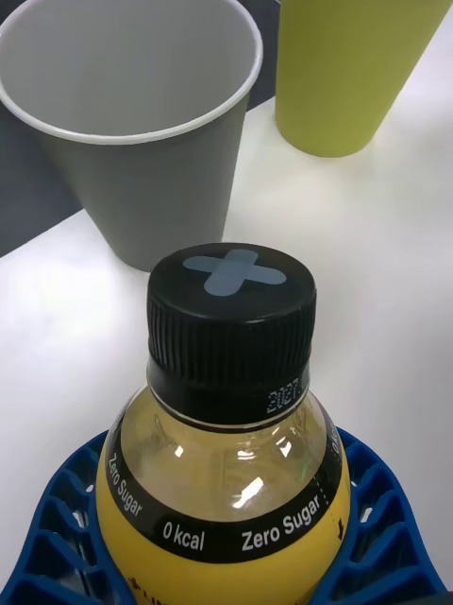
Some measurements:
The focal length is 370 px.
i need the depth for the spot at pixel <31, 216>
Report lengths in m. 0.493m.
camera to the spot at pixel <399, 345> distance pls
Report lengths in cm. 43.2cm.
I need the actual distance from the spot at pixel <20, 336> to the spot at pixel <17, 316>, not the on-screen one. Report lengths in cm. 2.6cm.
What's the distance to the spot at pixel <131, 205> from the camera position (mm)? 322mm.
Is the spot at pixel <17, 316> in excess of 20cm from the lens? Yep.
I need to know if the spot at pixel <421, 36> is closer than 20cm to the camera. Nope.
